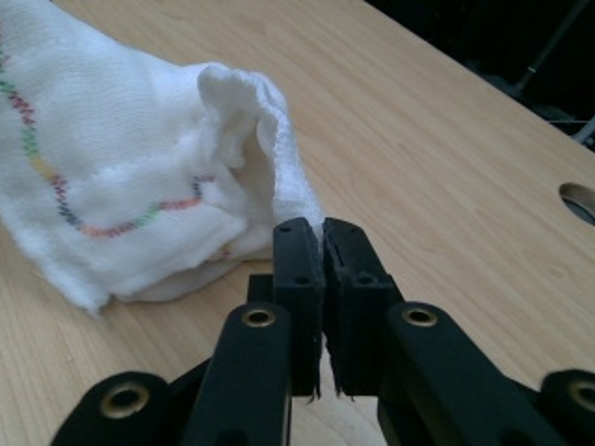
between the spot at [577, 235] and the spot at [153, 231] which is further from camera spot at [577, 235]
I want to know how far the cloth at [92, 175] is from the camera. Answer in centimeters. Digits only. 15.2
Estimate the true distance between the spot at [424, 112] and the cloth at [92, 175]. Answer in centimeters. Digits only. 29.1
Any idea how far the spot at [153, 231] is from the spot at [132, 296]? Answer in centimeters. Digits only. 3.6
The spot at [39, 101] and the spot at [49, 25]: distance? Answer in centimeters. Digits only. 2.6
